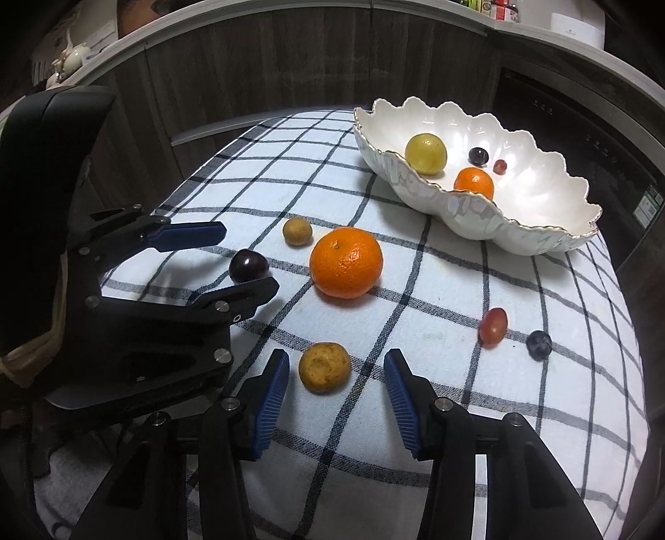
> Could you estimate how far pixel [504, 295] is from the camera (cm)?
around 17.1 cm
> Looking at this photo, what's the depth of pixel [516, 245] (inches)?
around 6.1 in
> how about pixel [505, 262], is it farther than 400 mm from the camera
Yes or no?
no
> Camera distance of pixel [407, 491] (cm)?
around 9.7 cm
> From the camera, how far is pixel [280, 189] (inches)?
around 9.6 in
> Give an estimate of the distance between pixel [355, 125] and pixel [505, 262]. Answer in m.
around 0.178 m
